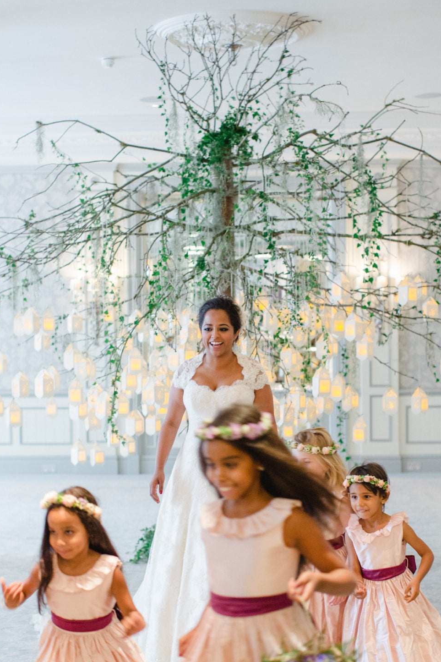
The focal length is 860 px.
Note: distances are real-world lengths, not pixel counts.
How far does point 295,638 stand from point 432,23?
14.5 ft

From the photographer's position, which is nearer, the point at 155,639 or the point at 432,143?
the point at 155,639

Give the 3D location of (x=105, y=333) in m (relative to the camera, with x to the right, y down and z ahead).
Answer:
(-0.63, 0.01, 4.71)

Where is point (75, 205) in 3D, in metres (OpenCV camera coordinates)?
(-1.60, -1.38, 9.50)

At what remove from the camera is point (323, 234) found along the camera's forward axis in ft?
13.5

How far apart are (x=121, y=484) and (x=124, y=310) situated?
1809mm

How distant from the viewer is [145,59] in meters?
6.02

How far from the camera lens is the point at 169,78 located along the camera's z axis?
4.41 metres

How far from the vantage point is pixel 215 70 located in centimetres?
566

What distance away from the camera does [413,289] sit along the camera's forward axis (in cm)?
461

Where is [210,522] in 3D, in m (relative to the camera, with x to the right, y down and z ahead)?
(-0.02, 0.44, 1.95)

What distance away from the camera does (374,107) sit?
25.3 ft

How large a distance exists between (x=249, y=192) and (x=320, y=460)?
1464 mm

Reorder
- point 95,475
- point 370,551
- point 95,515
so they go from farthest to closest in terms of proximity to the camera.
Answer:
point 95,475
point 370,551
point 95,515

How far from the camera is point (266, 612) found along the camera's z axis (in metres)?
1.87

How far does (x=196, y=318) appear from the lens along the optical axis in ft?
15.1

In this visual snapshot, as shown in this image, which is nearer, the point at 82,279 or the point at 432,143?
the point at 82,279

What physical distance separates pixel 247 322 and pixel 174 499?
1403mm

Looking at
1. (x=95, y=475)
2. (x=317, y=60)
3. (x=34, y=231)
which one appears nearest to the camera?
(x=34, y=231)

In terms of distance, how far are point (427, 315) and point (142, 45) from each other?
8.60 ft

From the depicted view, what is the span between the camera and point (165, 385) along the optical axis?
4.55 m

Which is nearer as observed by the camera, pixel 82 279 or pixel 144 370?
pixel 144 370

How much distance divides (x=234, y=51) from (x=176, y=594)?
3.36 m
